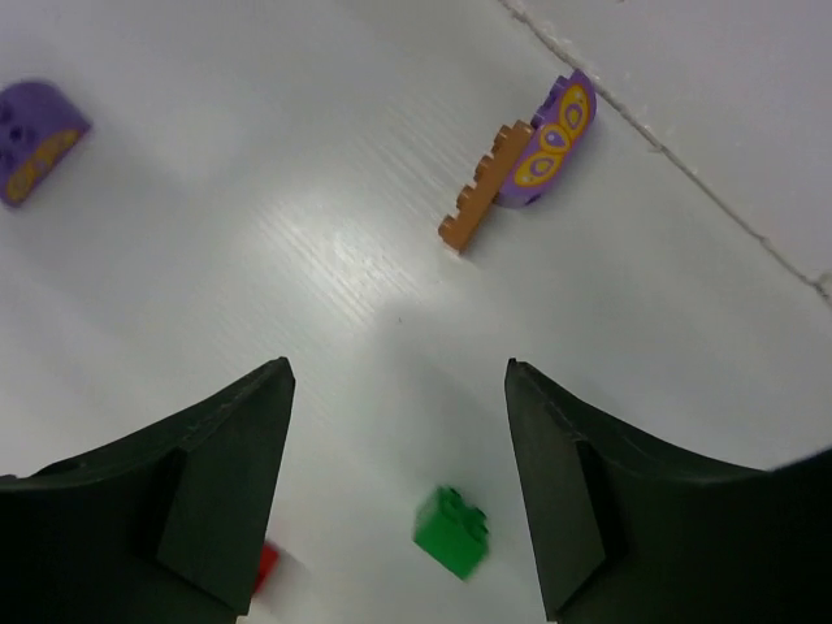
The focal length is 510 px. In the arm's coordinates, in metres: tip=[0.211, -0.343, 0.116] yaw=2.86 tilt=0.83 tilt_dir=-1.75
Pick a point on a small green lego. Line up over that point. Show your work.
Small green lego: pixel (449, 532)
Going straight down, the gripper lands at: (432, 339)
Gap right in the picture ≈ 0.009 m
Gap up in the picture ≈ -0.087 m
Picture right, in the arm's axes = (cos(yaw), sin(yaw)) = (cos(2.86), sin(2.86)) = (-0.961, 0.278)
Picture up, in the arm's axes = (-sin(yaw), cos(yaw)) = (-0.278, -0.961)
Move = gap right × picture right + gap up × picture up = 0.009 × (-0.961, 0.278) + (-0.087) × (-0.278, -0.961) = (0.016, 0.086) m
New position = tip + move = (0.211, -0.343) + (0.016, 0.086) = (0.227, -0.257) m
Length of the move = √(0.016² + 0.086²) = 0.087 m
Lined up before the move (within 0.02 m)? 0.087 ≥ 0.02, so no
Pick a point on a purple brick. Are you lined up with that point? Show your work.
Purple brick: pixel (42, 126)
Going straight down, the gripper lands at: (432, 339)
Gap right in the picture ≈ -0.189 m
Gap up in the picture ≈ 0.107 m
Picture right, in the arm's axes = (cos(yaw), sin(yaw)) = (cos(2.86), sin(2.86)) = (-0.961, 0.278)
Picture up, in the arm's axes = (-sin(yaw), cos(yaw)) = (-0.278, -0.961)
Move = gap right × picture right + gap up × picture up = -0.189 × (-0.961, 0.278) + 0.107 × (-0.278, -0.961) = (0.152, -0.155) m
New position = tip + move = (0.211, -0.343) + (0.152, -0.155) = (0.363, -0.498) m
Length of the move = √(0.152² + (-0.155)²) = 0.217 m
Lined up (within 0.02 m)? 0.217 ≥ 0.02, so no
